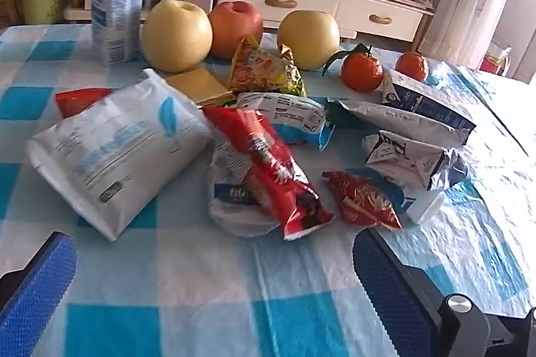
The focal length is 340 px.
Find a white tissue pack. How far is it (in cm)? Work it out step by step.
Location: (115, 148)
Opposite edges: (85, 109), (165, 187)
Apparent size = √((165 - 85)² + (187 - 109)²) = 112 px
True size ≈ 8.3 cm
Distance from the camera = focal length · true size / apparent size = 340 · 8.3 / 112 = 25.2 cm
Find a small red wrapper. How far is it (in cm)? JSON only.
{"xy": [360, 198], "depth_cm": 23.1}
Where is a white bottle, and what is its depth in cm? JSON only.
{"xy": [117, 4], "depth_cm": 32.4}
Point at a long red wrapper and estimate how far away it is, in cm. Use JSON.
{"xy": [267, 165], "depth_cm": 22.0}
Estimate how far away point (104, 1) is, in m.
0.32
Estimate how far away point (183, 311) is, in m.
0.18
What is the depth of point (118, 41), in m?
0.36
